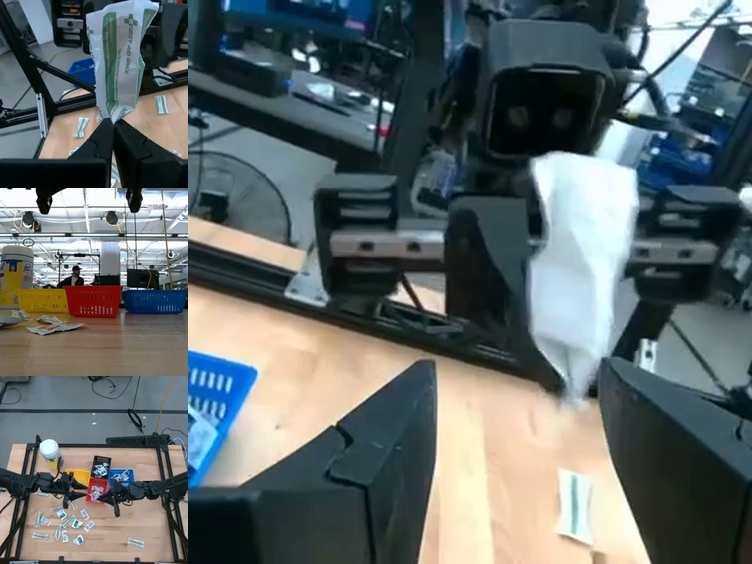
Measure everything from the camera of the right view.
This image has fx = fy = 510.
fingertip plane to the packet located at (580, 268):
3.7 cm
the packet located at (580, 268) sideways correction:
Right 2.1 cm
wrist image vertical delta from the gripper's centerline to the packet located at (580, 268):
Up 1.2 cm
